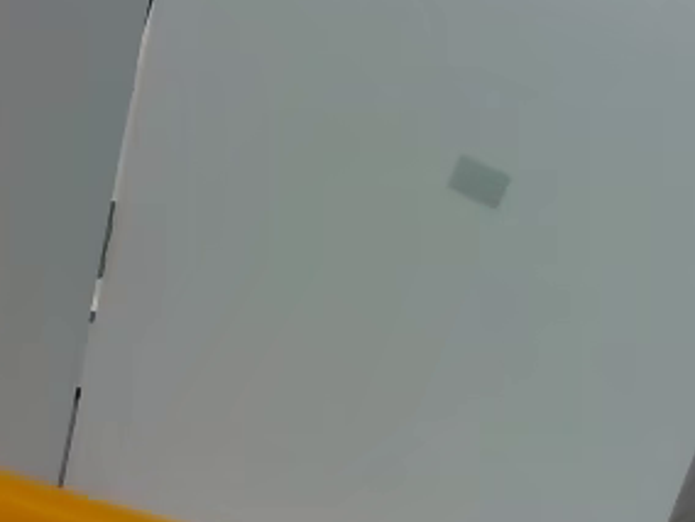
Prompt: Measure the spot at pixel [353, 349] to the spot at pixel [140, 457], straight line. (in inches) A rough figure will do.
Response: Estimated: 5 inches.

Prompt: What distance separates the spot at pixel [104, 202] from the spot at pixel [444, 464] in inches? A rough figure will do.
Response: approx 9 inches

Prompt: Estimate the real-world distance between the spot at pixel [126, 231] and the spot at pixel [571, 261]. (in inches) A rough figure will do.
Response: Just about 10 inches.

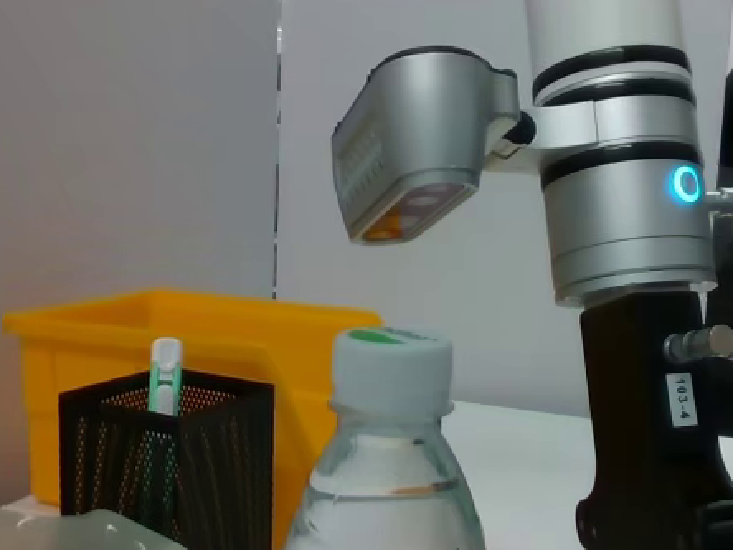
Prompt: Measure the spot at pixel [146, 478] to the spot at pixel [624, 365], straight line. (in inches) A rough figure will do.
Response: Estimated: 9 inches.

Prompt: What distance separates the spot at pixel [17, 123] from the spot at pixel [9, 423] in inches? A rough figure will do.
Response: approx 8 inches

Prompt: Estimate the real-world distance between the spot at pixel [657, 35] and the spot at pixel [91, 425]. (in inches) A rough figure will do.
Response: Just about 12 inches.

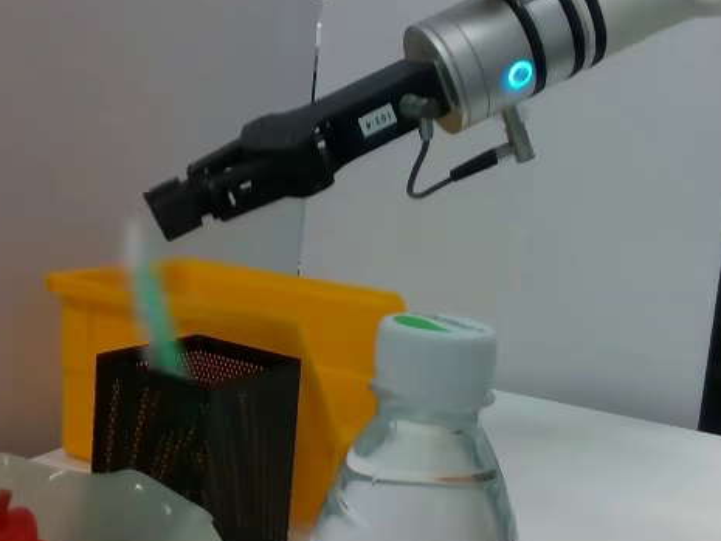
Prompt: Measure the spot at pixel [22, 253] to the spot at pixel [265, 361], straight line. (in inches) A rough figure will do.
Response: Estimated: 9 inches.

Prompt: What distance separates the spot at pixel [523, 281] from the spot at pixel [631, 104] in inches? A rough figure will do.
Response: approx 7 inches

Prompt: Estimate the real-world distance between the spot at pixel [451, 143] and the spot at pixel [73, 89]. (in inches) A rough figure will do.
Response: Just about 15 inches.

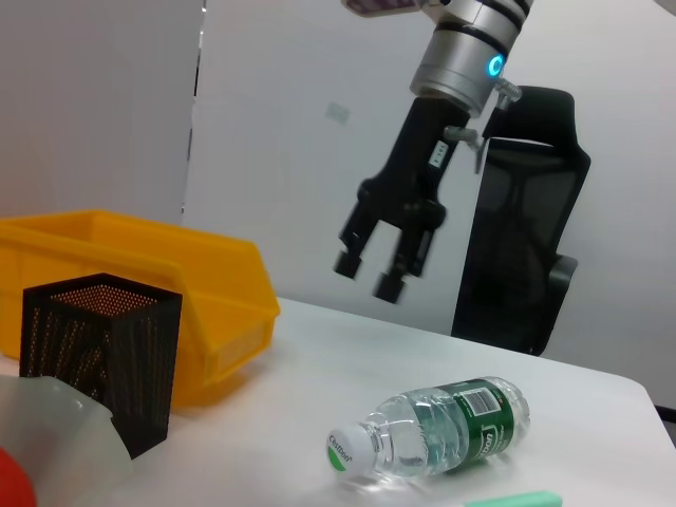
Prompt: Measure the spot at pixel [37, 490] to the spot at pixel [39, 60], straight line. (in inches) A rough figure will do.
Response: Estimated: 16 inches.

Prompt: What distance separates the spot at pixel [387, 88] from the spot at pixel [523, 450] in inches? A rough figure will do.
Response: approx 19 inches

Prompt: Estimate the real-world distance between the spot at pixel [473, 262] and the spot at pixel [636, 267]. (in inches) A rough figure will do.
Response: Just about 24 inches.

